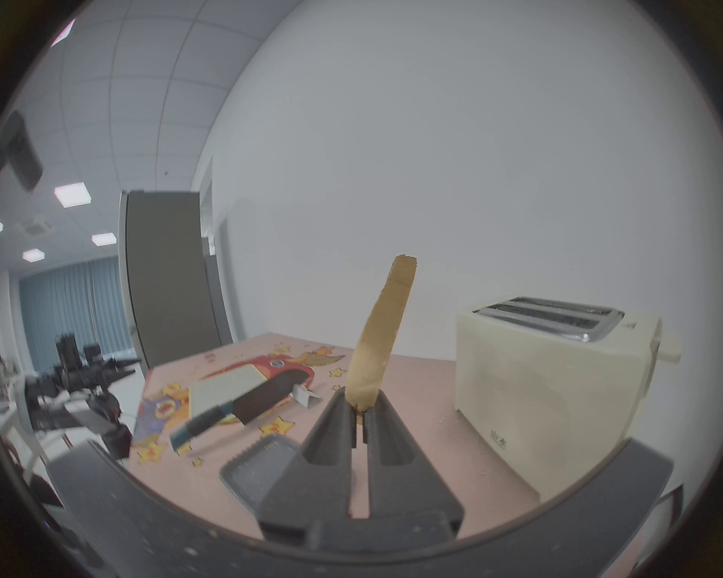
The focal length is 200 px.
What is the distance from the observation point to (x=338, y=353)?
1.847 ft

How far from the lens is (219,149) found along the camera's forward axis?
1.266m

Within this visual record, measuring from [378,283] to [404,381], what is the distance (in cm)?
23.9

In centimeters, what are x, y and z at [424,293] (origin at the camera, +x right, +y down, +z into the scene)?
(14.0, 1.4, 42.1)

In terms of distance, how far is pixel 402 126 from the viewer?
1.250 ft

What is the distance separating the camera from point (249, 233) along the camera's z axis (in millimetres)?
937

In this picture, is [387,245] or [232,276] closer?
[387,245]

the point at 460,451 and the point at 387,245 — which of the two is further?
the point at 387,245

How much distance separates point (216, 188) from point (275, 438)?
6.176 ft

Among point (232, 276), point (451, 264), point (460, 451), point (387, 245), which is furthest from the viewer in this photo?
point (232, 276)

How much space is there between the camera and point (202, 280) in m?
0.981

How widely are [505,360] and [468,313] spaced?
7.5cm

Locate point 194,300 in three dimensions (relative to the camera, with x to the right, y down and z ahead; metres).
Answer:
(-0.988, 0.079, 0.933)

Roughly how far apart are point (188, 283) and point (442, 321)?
1293 millimetres

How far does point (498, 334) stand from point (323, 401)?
12.37 inches

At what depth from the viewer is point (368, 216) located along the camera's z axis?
0.483 metres

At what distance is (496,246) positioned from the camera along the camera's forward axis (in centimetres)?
31.6

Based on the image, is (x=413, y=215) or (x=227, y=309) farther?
(x=227, y=309)

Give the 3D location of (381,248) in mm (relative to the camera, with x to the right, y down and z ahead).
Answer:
(49, -94, 473)

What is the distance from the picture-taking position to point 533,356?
0.128 metres

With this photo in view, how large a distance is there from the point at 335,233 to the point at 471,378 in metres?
0.492

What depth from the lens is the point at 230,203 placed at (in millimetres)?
1093

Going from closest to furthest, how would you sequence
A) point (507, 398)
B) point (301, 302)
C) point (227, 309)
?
point (507, 398), point (301, 302), point (227, 309)
